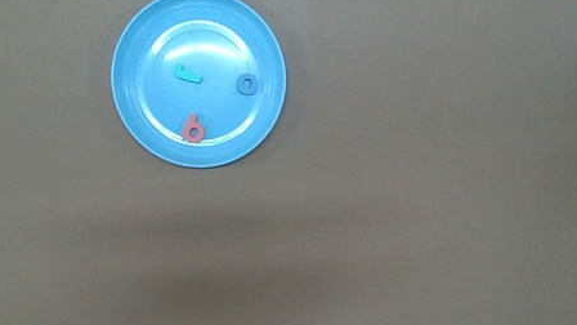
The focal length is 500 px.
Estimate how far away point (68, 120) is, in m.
0.591
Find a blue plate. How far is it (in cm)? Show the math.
Position in the image: (200, 79)
Edge pixels: (112, 78), (285, 78)
Size in the image = 285 - 112 = 173 px
True size ≈ 19.6 cm
Depth = focal length · true size / size in the image = 500 · 19.6 / 173 = 56.6 cm
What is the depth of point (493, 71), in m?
0.599
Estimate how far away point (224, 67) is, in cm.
58.0
